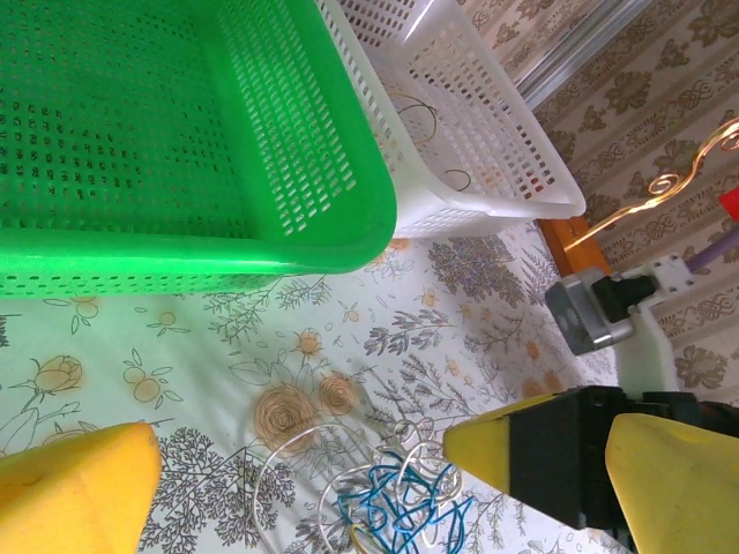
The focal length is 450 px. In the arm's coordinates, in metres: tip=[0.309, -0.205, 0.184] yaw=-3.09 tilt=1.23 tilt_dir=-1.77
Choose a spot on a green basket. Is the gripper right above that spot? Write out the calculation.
Green basket: at (188, 147)
Where the gripper would land: (166, 552)
Gap right in the picture ≈ -0.059 m (measured parallel to the ground, though from here the point appears right of the landing spot)
Gap up in the picture ≈ 0.242 m
Picture right, in the arm's axes = (cos(yaw), sin(yaw)) = (cos(-3.09), sin(-3.09)) = (-0.999, -0.052)
Picture up, in the arm's axes = (-sin(yaw), cos(yaw)) = (0.052, -0.999)
Move = gap right × picture right + gap up × picture up = -0.059 × (-0.999, -0.052) + 0.242 × (0.052, -0.999) = (0.072, -0.239) m
New position = tip + move = (0.309, -0.205) + (0.072, -0.239) = (0.381, -0.444) m
Length of the move = √(0.072² + (-0.239)²) = 0.250 m
Lined up (within 0.02 m)? 0.250 ≥ 0.02, so no
